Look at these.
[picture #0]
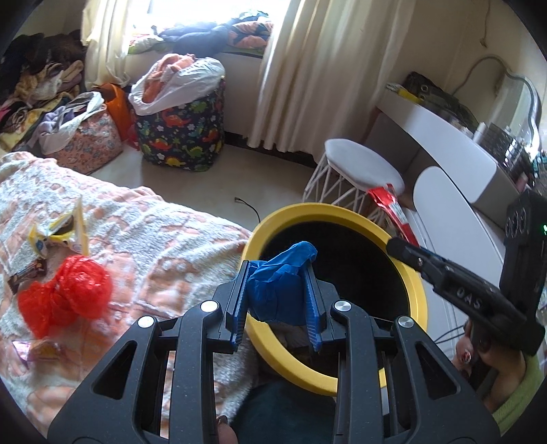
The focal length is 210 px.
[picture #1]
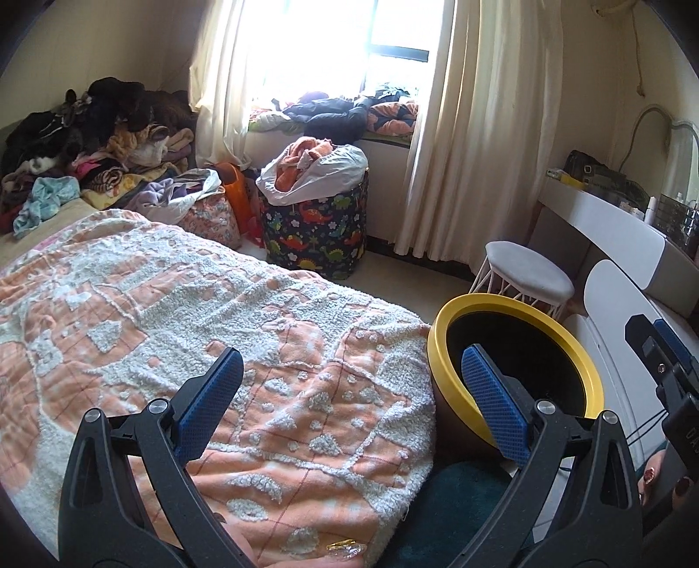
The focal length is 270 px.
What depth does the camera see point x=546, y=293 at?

approx. 62.7 cm

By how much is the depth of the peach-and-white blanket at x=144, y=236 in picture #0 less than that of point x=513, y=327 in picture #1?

14.7 cm

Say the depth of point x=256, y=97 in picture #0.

approx. 111.3 cm

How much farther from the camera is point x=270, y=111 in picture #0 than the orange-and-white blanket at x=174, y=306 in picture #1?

80.7 cm

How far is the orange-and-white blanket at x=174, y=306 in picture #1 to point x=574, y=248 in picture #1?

approx. 167.9 cm

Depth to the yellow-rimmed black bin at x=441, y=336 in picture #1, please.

approx. 28.7 cm

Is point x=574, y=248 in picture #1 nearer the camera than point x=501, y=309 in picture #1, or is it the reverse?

point x=501, y=309 in picture #1

